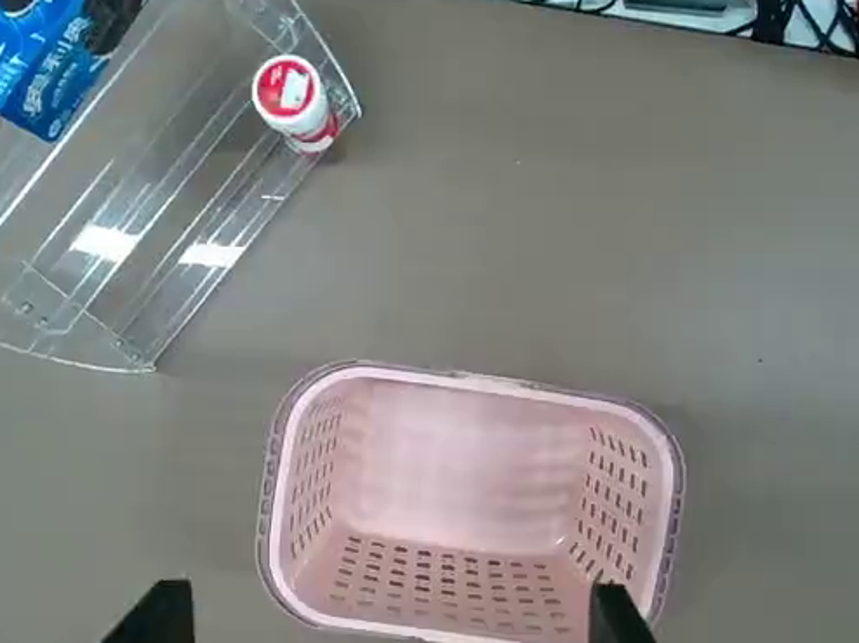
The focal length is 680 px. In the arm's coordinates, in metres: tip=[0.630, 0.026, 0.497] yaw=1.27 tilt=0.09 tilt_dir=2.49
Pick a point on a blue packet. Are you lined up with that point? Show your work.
Blue packet: at (37, 44)
Spot straight below the gripper: (414, 406)
Offset right in the picture: about -0.212 m
Offset up in the picture: about 0.230 m
Picture right, in the arm's axes = (cos(yaw), sin(yaw)) = (cos(1.27), sin(1.27)) = (0.296, 0.955)
Picture up, in the arm's axes = (-sin(yaw), cos(yaw)) = (-0.955, 0.296)
Move = offset right * picture right + offset up * picture up = -0.212 * (0.296, 0.955) + 0.230 * (-0.955, 0.296) = (-0.282, -0.134) m
New position = tip + move = (0.630, 0.026) + (-0.282, -0.134) = (0.348, -0.108) m
Distance to move = sqrt((-0.282)^2 + (-0.134)^2) = 0.312 m
Lined up (within 0.02 m)? 0.312 >= 0.02, so no
